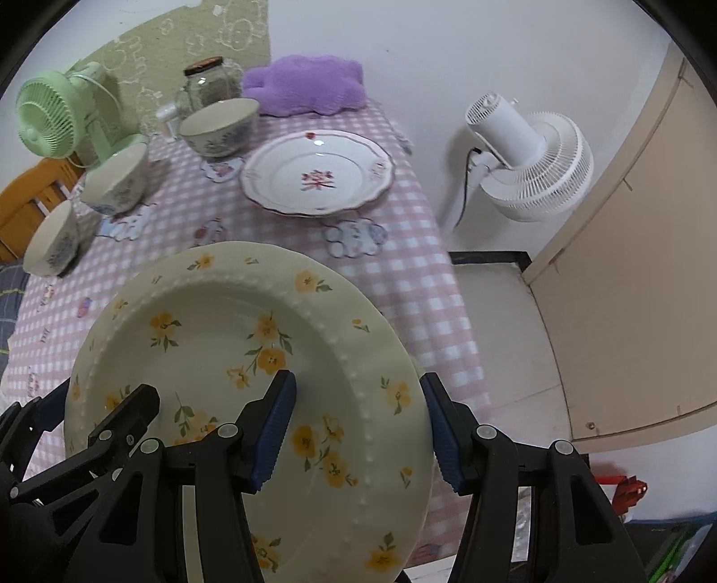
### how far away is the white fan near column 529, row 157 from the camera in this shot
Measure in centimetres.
40.3

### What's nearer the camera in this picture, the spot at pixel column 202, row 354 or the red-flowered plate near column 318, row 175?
spot at pixel column 202, row 354

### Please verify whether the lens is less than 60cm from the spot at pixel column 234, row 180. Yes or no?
Yes

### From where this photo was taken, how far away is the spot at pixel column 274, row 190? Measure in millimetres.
293

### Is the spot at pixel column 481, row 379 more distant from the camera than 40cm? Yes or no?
No

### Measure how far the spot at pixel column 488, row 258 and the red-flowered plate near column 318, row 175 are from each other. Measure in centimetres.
106.4

